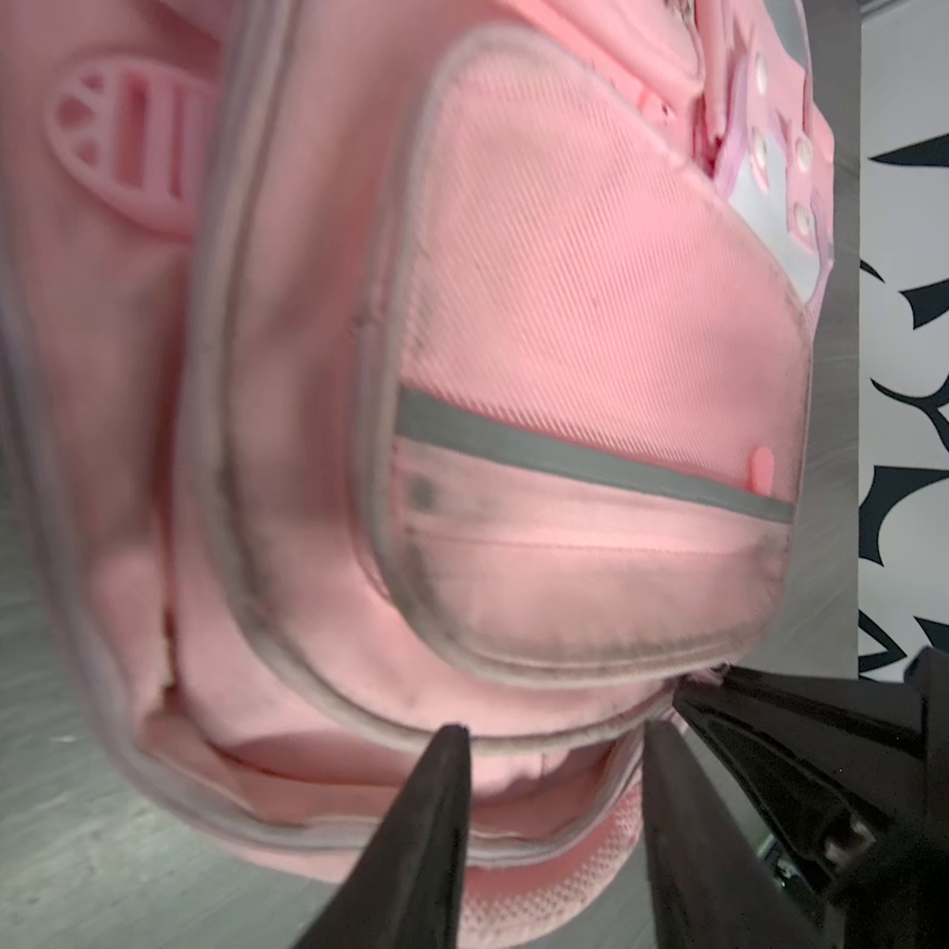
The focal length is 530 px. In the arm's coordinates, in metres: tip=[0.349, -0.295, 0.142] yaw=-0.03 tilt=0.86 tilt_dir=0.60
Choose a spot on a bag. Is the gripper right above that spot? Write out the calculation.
Bag: at (393, 274)
Where the gripper would land: (417, 687)
Offset right in the picture ≈ -0.015 m
Offset up in the picture ≈ 0.085 m
Picture right, in the arm's axes = (cos(yaw), sin(yaw)) = (cos(-0.03), sin(-0.03)) = (1.000, -0.030)
Picture up, in the arm's axes = (-sin(yaw), cos(yaw)) = (0.030, 1.000)
Move = offset right × picture right + offset up × picture up = -0.015 × (1.000, -0.030) + 0.085 × (0.030, 1.000) = (-0.012, 0.085) m
New position = tip + move = (0.349, -0.295) + (-0.012, 0.085) = (0.337, -0.210) m
Length of the move = √((-0.012)² + 0.085²) = 0.086 m
Lined up (within 0.02 m)? 0.086 ≥ 0.02, so no
